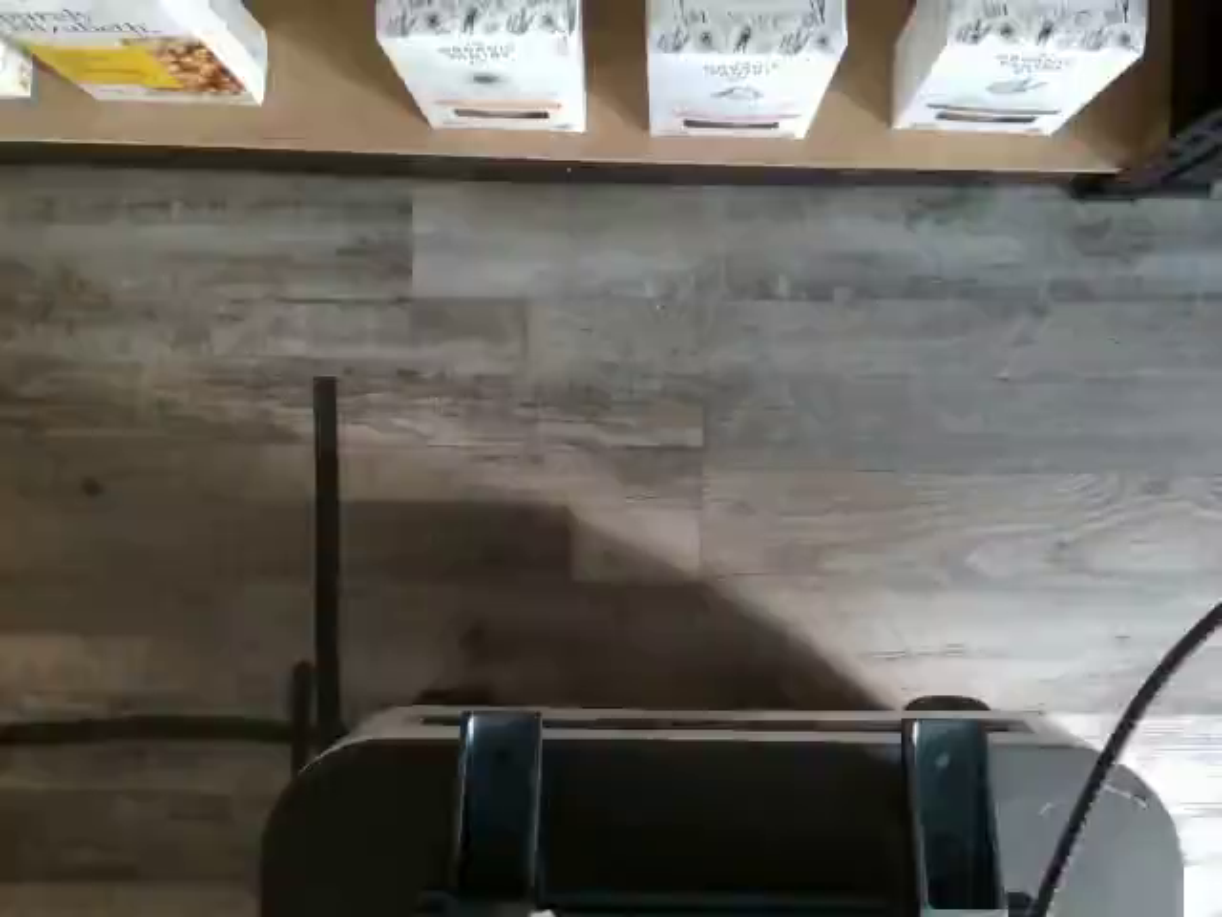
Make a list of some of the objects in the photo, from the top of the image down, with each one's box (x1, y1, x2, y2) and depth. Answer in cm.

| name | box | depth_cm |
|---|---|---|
| white cardboard box | [894, 0, 1148, 136] | 73.9 |
| white cardboard box | [376, 0, 586, 132] | 75.7 |
| white cardboard box | [647, 0, 848, 138] | 72.9 |
| white cardboard box | [0, 0, 267, 103] | 80.2 |

